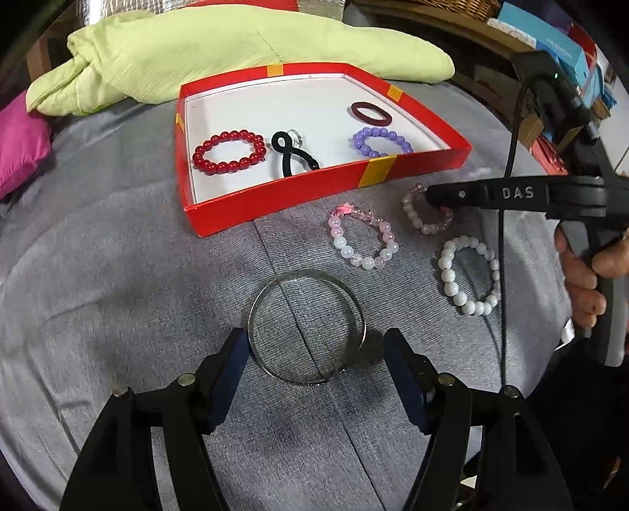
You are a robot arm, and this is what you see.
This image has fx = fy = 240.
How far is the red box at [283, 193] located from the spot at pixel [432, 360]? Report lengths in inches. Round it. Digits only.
5

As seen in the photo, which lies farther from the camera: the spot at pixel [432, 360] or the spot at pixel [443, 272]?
spot at pixel [443, 272]

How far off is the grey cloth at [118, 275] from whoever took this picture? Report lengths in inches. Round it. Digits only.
5

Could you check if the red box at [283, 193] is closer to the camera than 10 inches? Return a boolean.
true

